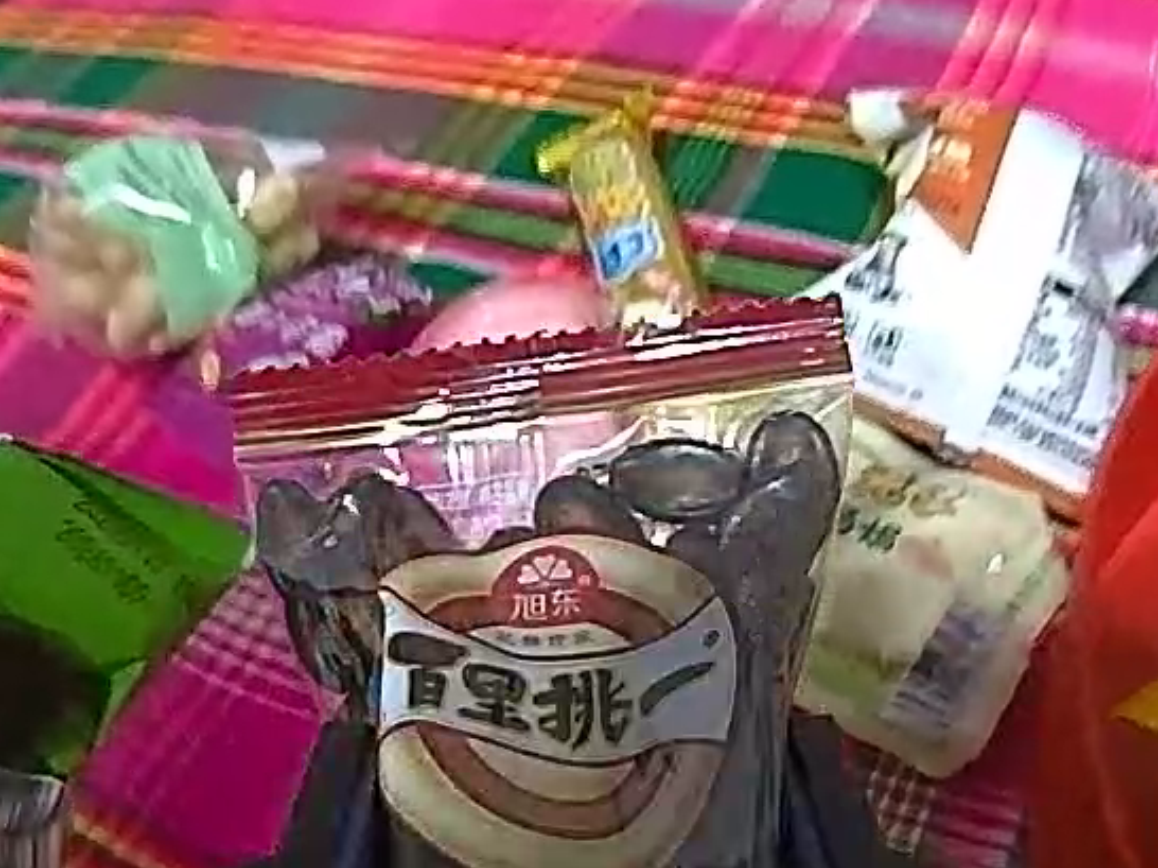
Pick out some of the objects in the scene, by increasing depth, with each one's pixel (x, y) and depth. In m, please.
- clear plastic snack package: [942, 584]; 0.225 m
- purple candy wrapper: [340, 306]; 0.281 m
- clear plastic snack package: [143, 245]; 0.300 m
- yellow snack bar: [628, 226]; 0.308 m

